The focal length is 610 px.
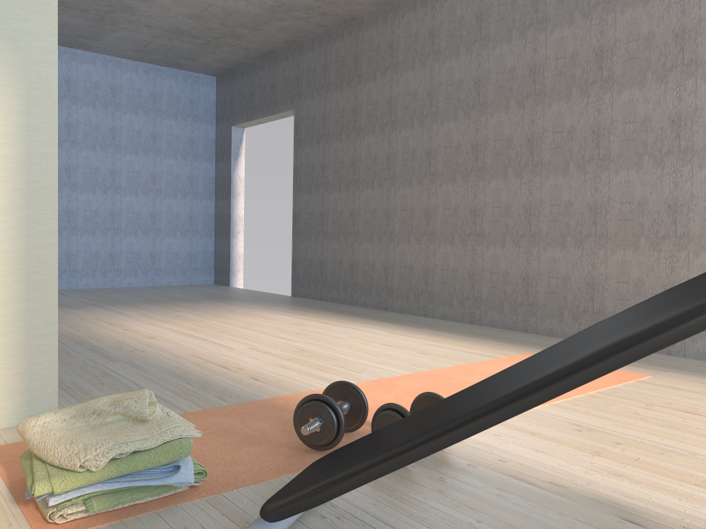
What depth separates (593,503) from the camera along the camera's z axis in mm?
1555

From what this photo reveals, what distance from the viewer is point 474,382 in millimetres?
2834

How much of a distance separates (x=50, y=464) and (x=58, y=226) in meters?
6.24

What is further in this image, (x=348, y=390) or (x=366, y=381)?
(x=366, y=381)

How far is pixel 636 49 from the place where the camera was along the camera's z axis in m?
3.77

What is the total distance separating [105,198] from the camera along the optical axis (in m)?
7.31

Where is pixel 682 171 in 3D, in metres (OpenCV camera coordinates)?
(1.92, -0.54, 3.57)

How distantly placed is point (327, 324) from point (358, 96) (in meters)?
2.39

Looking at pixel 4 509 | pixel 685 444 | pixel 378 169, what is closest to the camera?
pixel 4 509

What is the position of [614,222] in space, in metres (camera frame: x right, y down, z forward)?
(1.66, -0.27, 3.89)

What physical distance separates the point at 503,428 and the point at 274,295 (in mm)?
4841

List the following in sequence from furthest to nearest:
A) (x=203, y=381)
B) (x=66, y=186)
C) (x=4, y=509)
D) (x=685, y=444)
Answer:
(x=66, y=186) > (x=203, y=381) > (x=685, y=444) > (x=4, y=509)

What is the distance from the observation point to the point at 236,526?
1391 mm

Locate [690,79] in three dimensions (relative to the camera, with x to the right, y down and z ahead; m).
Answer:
(1.95, -1.07, 3.52)

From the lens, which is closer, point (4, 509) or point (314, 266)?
point (4, 509)

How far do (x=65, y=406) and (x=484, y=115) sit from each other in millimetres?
3579

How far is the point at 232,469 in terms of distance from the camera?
172 cm

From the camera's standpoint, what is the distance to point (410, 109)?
5298 mm

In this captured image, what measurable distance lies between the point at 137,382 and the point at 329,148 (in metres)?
3.95

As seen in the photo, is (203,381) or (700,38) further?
(700,38)

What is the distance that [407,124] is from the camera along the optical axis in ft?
17.5

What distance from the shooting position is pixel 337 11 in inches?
224

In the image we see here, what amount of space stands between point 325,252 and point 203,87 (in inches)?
129
